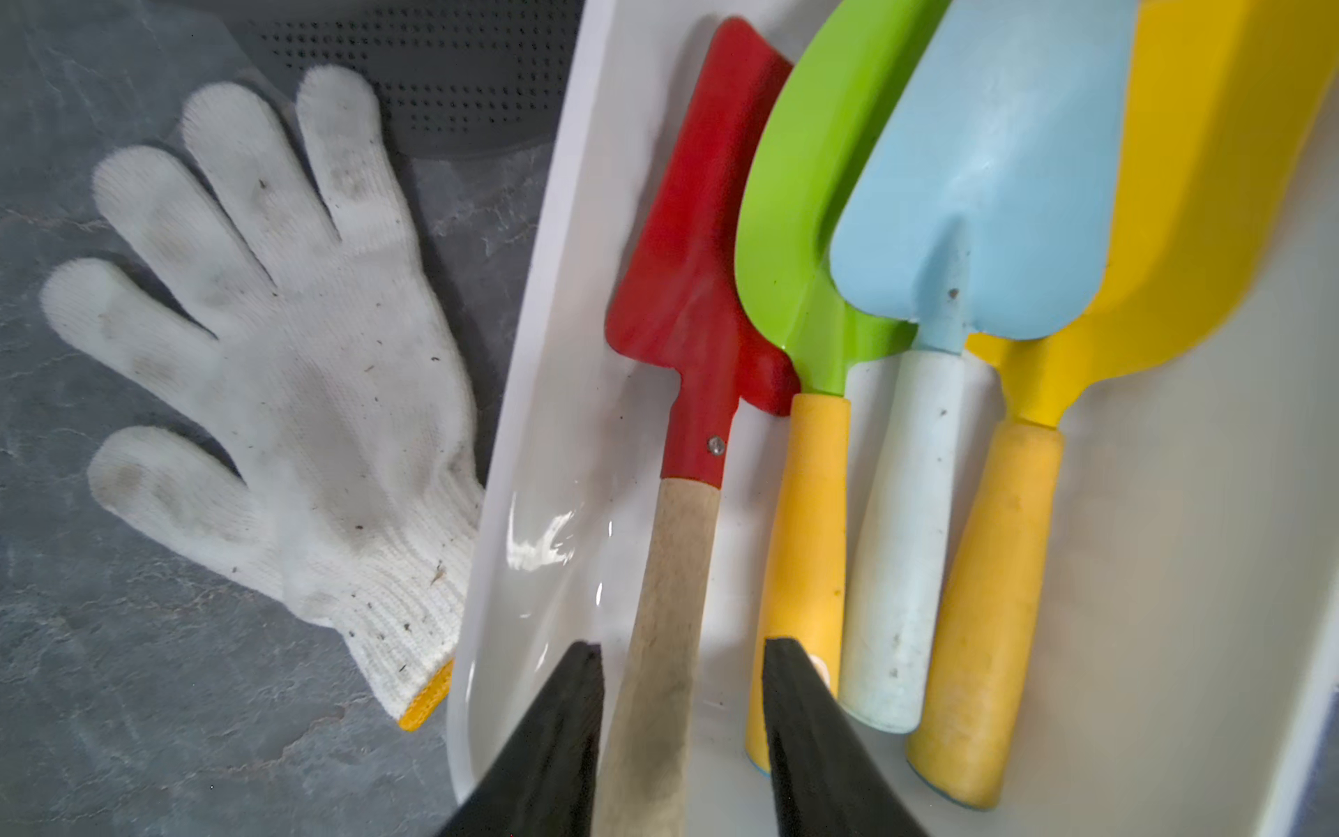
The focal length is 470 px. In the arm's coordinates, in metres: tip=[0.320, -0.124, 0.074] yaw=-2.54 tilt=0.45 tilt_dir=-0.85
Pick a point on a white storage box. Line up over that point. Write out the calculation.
White storage box: pixel (1188, 632)
Spot straight below the gripper: (680, 628)
Offset right in the picture ≈ 0.109 m
Offset up in the picture ≈ 0.004 m
Picture right, in the arm's axes = (cos(yaw), sin(yaw)) = (cos(-2.54), sin(-2.54)) = (-0.824, -0.566)
Picture up, in the arm's axes = (-sin(yaw), cos(yaw)) = (0.566, -0.824)
Move = offset right * picture right + offset up * picture up = 0.109 * (-0.824, -0.566) + 0.004 * (0.566, -0.824) = (-0.088, -0.065) m
Goal = tip + move = (0.320, -0.124) + (-0.088, -0.065) = (0.232, -0.189) m
Length of the move = sqrt((-0.088)^2 + (-0.065)^2) = 0.109 m
Lined up already (within 0.02 m)? 0.109 >= 0.02, so no
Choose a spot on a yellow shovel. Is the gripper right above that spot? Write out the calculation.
Yellow shovel: pixel (1201, 97)
Spot straight below the gripper: (680, 628)
Offset right in the picture ≈ 0.120 m
Offset up in the picture ≈ 0.115 m
Picture right, in the arm's axes = (cos(yaw), sin(yaw)) = (cos(-2.54), sin(-2.54)) = (-0.824, -0.566)
Picture up, in the arm's axes = (-sin(yaw), cos(yaw)) = (0.566, -0.824)
Move = offset right * picture right + offset up * picture up = 0.120 * (-0.824, -0.566) + 0.115 * (0.566, -0.824) = (-0.034, -0.163) m
Goal = tip + move = (0.320, -0.124) + (-0.034, -0.163) = (0.286, -0.287) m
Length of the move = sqrt((-0.034)^2 + (-0.163)^2) = 0.167 m
Lined up (within 0.02 m)? 0.167 >= 0.02, so no
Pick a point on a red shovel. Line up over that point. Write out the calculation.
Red shovel: pixel (676, 323)
Spot straight below the gripper: (680, 628)
Offset right in the picture ≈ -0.002 m
Offset up in the picture ≈ 0.070 m
Picture right, in the arm's axes = (cos(yaw), sin(yaw)) = (cos(-2.54), sin(-2.54)) = (-0.824, -0.566)
Picture up, in the arm's axes = (-sin(yaw), cos(yaw)) = (0.566, -0.824)
Move = offset right * picture right + offset up * picture up = -0.002 * (-0.824, -0.566) + 0.070 * (0.566, -0.824) = (0.041, -0.057) m
Goal = tip + move = (0.320, -0.124) + (0.041, -0.057) = (0.361, -0.181) m
Length of the move = sqrt(0.041^2 + (-0.057)^2) = 0.070 m
Lined up already (within 0.02 m)? 0.070 >= 0.02, so no
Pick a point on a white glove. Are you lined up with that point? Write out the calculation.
White glove: pixel (323, 381)
Spot straight below the gripper: (680, 628)
Offset right in the picture ≈ -0.123 m
Offset up in the picture ≈ 0.056 m
Picture right, in the arm's axes = (cos(yaw), sin(yaw)) = (cos(-2.54), sin(-2.54)) = (-0.824, -0.566)
Picture up, in the arm's axes = (-sin(yaw), cos(yaw)) = (0.566, -0.824)
Move = offset right * picture right + offset up * picture up = -0.123 * (-0.824, -0.566) + 0.056 * (0.566, -0.824) = (0.133, 0.023) m
Goal = tip + move = (0.320, -0.124) + (0.133, 0.023) = (0.453, -0.101) m
Length of the move = sqrt(0.133^2 + 0.023^2) = 0.135 m
Lined up (within 0.02 m)? 0.135 >= 0.02, so no
